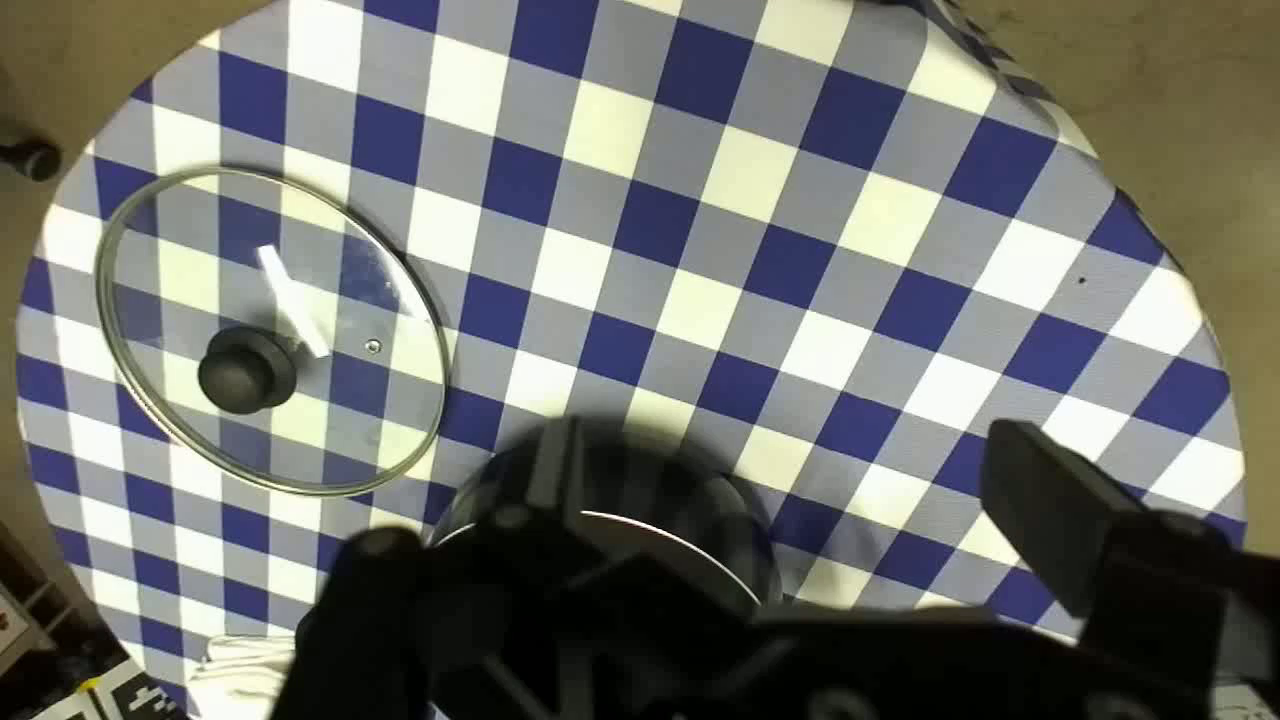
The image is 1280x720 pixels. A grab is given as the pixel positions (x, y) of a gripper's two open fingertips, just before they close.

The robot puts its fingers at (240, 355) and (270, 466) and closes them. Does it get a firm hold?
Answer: No

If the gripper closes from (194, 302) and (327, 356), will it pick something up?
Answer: No

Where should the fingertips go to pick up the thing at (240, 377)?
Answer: [[213, 314], [304, 405]]

